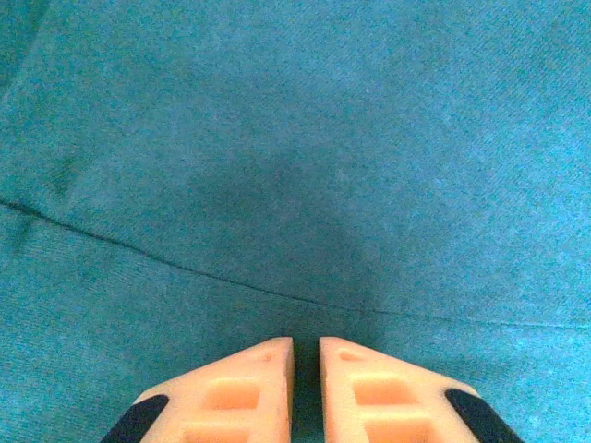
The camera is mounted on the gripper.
Let me know the depth of the surface at <553, 268>. Answer in a sentence. Answer: The z-distance from the camera to the surface at <553, 268> is 9.1cm.
What is the direct line distance between the surface at <300, 323> and the surface at <553, 268>? Tell me briefly. Answer: Straight-line distance, the surface at <300, 323> to the surface at <553, 268>: 6.6cm.
Does the surface at <277, 54> lie beyond 4cm of the camera? Answer: yes
Report the depth value at the surface at <266, 58>. Answer in a sentence. Answer: The estimated depth of the surface at <266, 58> from the camera is 8.6cm.
